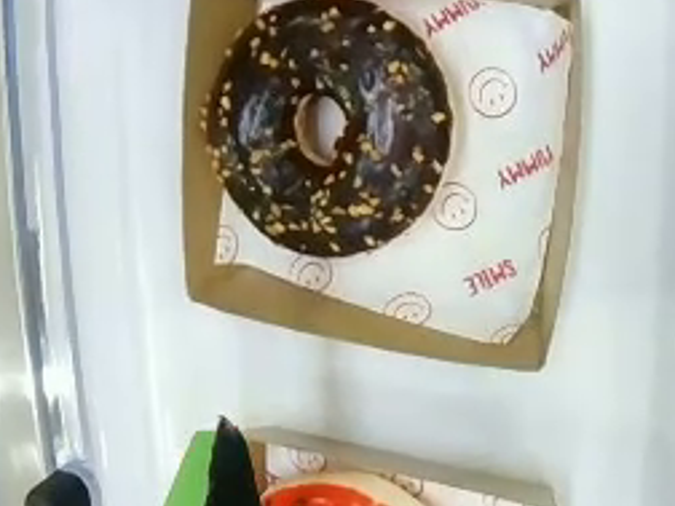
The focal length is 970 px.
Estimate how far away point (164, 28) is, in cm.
38.5
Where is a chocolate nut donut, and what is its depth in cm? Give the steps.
Position in the image: (333, 44)
Opposite edges: (240, 35), (420, 215)
Size in pixels = √((420 − 240)² + (215 − 35)²) = 255 px
Actual size ≈ 9.2 cm
Depth = focal length × actual size / size in pixels = 970 × 9.2 / 255 = 35.0 cm
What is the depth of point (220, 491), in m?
0.127
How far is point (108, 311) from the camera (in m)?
0.416
